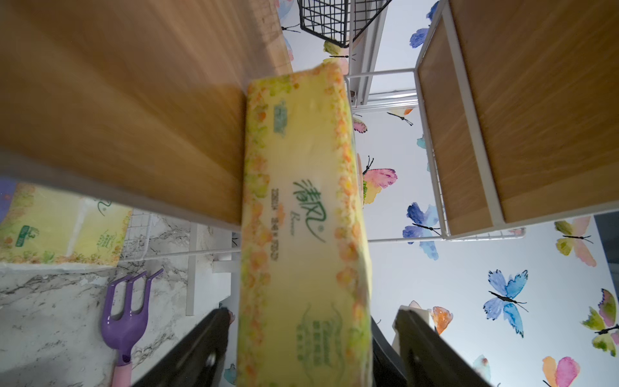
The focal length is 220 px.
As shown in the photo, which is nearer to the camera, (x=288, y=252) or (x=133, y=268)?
(x=288, y=252)

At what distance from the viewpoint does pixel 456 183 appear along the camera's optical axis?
7.97 inches

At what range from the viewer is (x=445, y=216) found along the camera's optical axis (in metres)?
0.23

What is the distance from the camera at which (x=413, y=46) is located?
48.1 cm

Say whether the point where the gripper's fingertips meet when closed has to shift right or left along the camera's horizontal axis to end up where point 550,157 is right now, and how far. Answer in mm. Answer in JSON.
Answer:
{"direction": "right", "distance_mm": 126}

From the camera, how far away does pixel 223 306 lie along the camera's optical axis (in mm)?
576

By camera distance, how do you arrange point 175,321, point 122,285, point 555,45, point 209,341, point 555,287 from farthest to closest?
point 555,287
point 175,321
point 122,285
point 555,45
point 209,341

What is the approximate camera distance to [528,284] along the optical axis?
0.54 m

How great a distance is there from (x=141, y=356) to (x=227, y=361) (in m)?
0.29

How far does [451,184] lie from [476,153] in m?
0.05

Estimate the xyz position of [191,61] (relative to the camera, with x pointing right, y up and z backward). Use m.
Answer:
(-0.035, 0.038, -0.064)

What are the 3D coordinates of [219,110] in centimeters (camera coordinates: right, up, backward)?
(-3.3, 2.9, -7.8)

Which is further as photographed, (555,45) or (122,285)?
(122,285)

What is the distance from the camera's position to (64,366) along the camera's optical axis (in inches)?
9.13

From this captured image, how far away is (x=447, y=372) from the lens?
61 millimetres

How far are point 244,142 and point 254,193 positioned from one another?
0.02m

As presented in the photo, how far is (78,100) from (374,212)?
0.61 meters

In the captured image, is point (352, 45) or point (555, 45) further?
point (352, 45)

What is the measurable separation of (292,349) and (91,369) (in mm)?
346

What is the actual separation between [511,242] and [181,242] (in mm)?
775

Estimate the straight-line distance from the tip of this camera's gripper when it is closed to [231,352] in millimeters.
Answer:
615

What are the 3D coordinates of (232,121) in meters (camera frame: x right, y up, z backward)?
(-0.032, 0.028, -0.087)

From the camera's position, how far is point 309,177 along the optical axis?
0.279 feet

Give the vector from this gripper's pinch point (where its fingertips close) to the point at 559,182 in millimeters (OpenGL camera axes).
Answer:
(127, 58, -17)

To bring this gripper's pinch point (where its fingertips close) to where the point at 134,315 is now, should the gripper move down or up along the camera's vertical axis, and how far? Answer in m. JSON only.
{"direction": "down", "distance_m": 0.107}

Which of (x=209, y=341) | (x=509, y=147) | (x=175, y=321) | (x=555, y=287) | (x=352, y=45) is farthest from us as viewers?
(x=555, y=287)

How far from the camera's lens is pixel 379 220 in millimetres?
600
